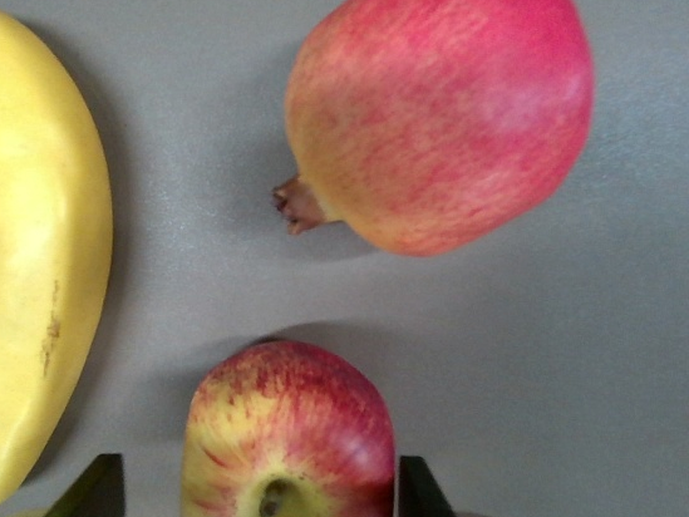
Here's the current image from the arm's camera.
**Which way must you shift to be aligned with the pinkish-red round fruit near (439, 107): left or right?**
Right.

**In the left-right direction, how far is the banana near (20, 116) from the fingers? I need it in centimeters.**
6.9 centimeters left.

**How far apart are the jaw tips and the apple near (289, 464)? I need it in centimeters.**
4.0 centimeters.

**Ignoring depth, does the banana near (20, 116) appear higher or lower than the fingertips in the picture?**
Higher.

